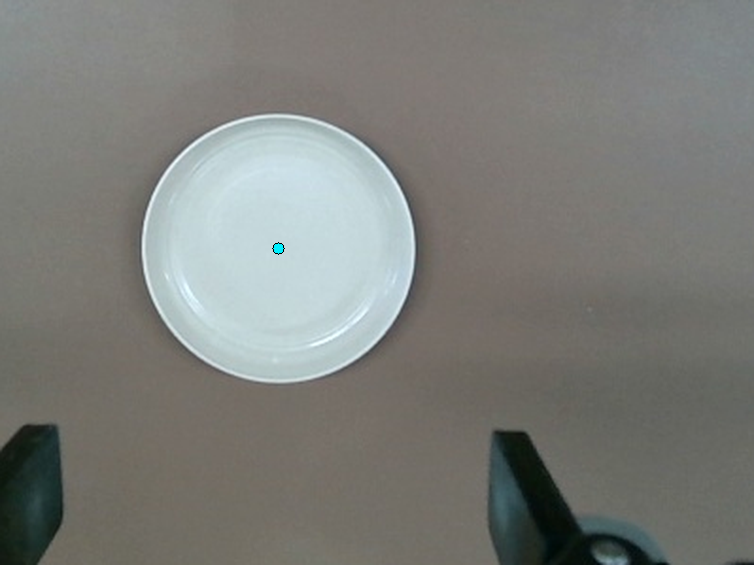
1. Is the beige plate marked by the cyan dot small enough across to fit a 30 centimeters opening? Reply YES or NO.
YES.
